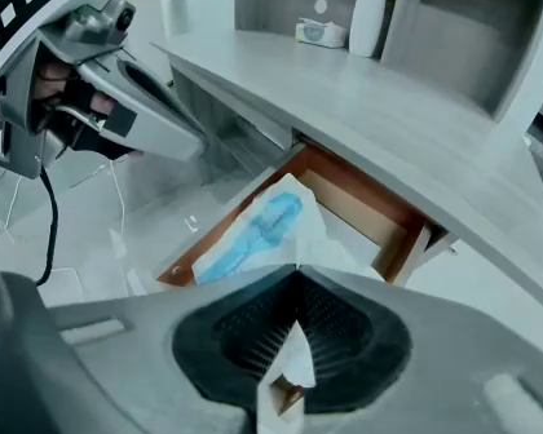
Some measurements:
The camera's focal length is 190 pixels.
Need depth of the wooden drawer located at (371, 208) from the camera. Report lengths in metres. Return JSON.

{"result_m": 0.193}

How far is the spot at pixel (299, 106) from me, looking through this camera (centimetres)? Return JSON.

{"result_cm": 13.0}

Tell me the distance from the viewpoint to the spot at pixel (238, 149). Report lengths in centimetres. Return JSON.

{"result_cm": 67.3}

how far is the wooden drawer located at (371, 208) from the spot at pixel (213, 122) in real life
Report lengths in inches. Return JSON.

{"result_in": 24.6}

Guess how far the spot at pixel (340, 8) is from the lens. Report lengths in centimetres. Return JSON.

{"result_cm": 25.7}

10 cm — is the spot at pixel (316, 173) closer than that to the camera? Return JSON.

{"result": false}

